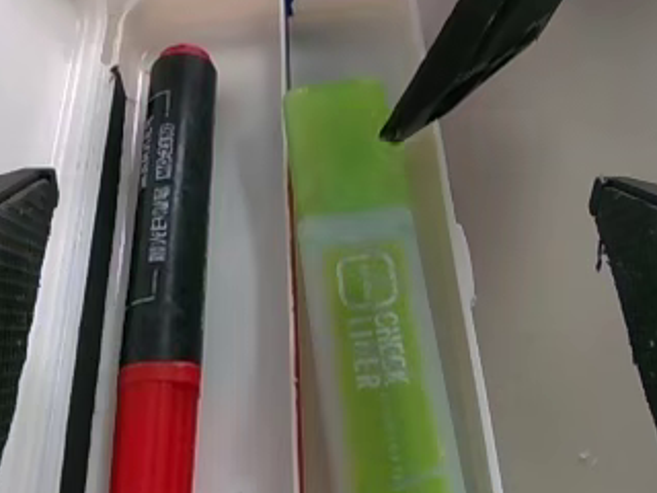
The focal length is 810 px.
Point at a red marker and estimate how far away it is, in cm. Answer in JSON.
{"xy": [161, 309], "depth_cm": 18.1}
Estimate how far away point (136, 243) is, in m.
0.195
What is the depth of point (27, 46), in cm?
21.4
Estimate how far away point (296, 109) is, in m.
0.196
